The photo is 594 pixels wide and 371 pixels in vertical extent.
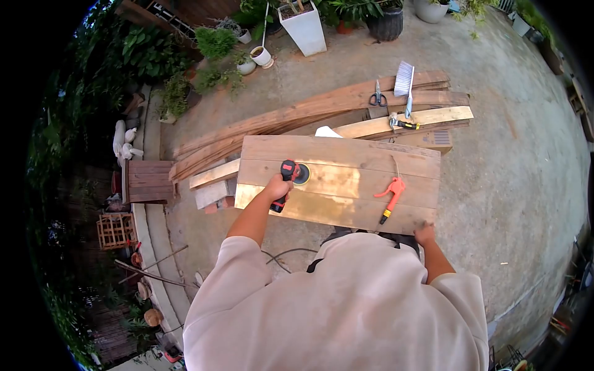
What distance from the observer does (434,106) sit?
2.603 feet

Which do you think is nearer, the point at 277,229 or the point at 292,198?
the point at 292,198

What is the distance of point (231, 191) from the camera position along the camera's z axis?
121.4 cm

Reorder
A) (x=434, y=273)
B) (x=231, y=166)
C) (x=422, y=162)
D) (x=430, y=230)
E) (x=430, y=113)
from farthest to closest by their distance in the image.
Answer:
(x=231, y=166) > (x=430, y=113) > (x=422, y=162) > (x=430, y=230) > (x=434, y=273)

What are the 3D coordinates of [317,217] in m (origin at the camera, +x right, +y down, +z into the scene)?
(0.014, 0.093, 0.798)

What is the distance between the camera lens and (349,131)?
91.2cm

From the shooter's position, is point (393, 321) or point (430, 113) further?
point (430, 113)

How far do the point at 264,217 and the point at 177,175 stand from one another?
110.1 cm

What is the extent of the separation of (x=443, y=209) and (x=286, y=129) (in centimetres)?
120.4

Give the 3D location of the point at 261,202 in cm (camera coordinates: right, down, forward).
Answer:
(-15.0, 2.0, 53.0)

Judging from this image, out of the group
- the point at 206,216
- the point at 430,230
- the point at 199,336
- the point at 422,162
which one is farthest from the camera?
the point at 206,216

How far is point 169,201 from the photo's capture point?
2.179 metres

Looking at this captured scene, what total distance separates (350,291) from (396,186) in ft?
1.719

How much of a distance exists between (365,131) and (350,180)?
0.997 ft

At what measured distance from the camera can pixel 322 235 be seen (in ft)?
4.938

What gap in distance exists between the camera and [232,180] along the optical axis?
1274 mm

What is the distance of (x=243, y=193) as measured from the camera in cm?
90.0

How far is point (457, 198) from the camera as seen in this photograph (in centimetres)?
113.3

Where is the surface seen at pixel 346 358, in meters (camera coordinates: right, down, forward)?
(0.038, 0.191, 0.158)

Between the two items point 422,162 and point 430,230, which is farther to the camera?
point 422,162

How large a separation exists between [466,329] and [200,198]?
5.157 ft

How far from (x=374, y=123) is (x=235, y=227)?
78.0cm

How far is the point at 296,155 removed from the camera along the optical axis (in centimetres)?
82.6
